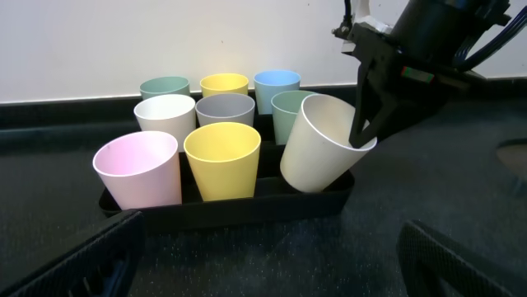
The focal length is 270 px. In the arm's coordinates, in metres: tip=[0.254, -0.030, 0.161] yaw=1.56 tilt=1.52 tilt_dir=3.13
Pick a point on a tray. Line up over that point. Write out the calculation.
Tray: at (246, 212)
Where the gripper would land: below the image
Gap right in the image ≈ -0.021 m
Gap up in the image ≈ 0.136 m
Image right, in the arm's axes = (cos(yaw), sin(yaw)) = (cos(1.56), sin(1.56)) = (0.011, 1.000)
Image up, in the arm's axes = (-sin(yaw), cos(yaw)) = (-1.000, 0.011)
Move = gap right × image right + gap up × image up = -0.021 × (0.011, 1.000) + 0.136 × (-1.000, 0.011) = (-0.136, -0.020) m
Target = tip + move = (0.254, -0.030) + (-0.136, -0.020) = (0.118, -0.050) m
Length of the move = √((-0.136)² + (-0.020)²) = 0.137 m
Already lined up (within 0.02 m)? 0.137 ≥ 0.02, so no
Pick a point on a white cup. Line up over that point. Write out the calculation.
White cup: at (317, 153)
Where the gripper would land: below the image
Gap right in the image ≈ 0.044 m
Gap up in the image ≈ 0.144 m
Image right, in the arm's axes = (cos(yaw), sin(yaw)) = (cos(1.56), sin(1.56)) = (0.011, 1.000)
Image up, in the arm's axes = (-sin(yaw), cos(yaw)) = (-1.000, 0.011)
Move = gap right × image right + gap up × image up = 0.044 × (0.011, 1.000) + 0.144 × (-1.000, 0.011) = (-0.144, 0.046) m
Target = tip + move = (0.254, -0.030) + (-0.144, 0.046) = (0.110, 0.016) m
Length of the move = √((-0.144)² + 0.046²) = 0.151 m
Already lined up (within 0.02 m)? 0.151 ≥ 0.02, so no
